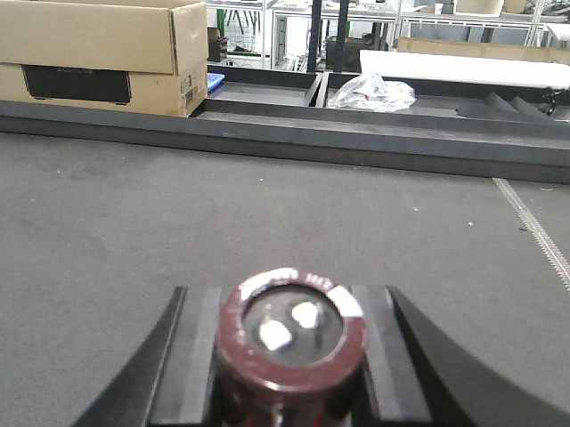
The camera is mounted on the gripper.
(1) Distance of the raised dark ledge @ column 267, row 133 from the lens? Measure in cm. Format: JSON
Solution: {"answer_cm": 97}
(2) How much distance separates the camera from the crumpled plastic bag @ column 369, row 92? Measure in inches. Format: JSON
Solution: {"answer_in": 64}
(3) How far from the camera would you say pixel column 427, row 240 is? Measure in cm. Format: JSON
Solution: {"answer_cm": 73}
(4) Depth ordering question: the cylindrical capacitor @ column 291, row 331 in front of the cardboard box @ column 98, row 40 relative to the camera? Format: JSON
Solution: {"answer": true}
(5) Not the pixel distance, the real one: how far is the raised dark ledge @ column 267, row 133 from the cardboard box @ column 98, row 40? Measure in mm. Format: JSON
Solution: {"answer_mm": 409}
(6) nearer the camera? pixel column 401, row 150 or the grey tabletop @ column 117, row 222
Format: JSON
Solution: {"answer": "grey tabletop @ column 117, row 222"}
